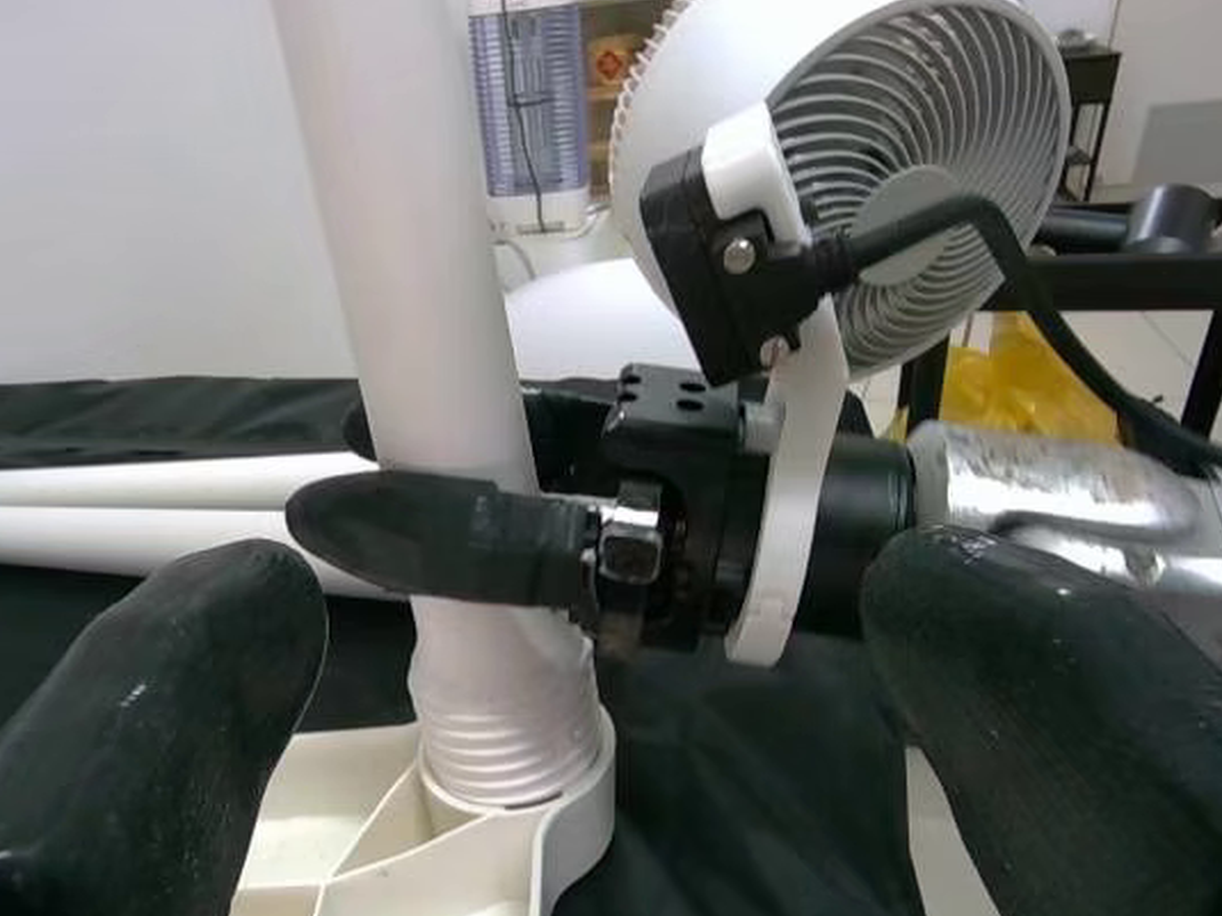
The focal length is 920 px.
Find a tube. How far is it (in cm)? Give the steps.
Pixel: (76, 540)
Opposite edges: (121, 575), (128, 509)
Apparent size = sqrt((128 - 121)**2 + (575 - 509)**2) = 66 px
True size ~ 3.0 cm
Depth = focal length * true size / apparent size = 920 * 3.0 / 66 = 41.8 cm
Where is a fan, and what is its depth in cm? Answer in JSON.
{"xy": [919, 113], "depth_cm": 40.1}
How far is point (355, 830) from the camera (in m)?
0.27
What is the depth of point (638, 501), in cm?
20.5
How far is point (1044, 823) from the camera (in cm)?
7.3
